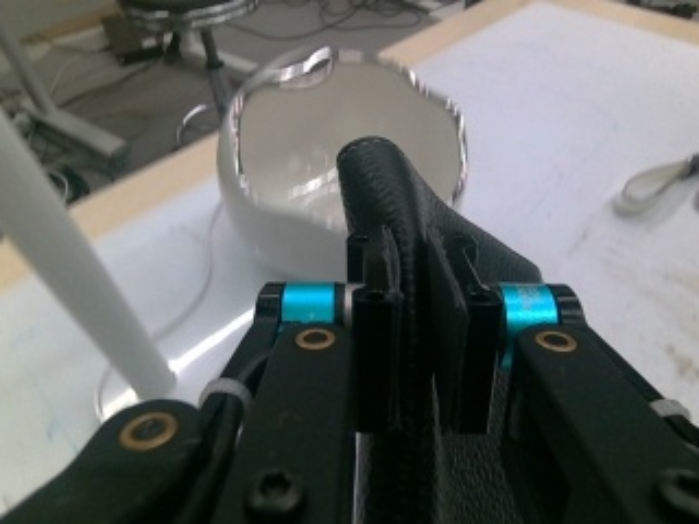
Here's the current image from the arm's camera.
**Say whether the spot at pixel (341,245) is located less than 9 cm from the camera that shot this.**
no

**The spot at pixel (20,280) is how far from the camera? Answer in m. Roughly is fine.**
about 0.31 m

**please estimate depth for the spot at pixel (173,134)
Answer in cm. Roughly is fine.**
about 153 cm

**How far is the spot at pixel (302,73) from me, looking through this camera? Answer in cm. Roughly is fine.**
about 26 cm

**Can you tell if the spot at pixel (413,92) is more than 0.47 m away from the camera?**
no

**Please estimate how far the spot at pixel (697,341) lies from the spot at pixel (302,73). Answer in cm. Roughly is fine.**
about 27 cm

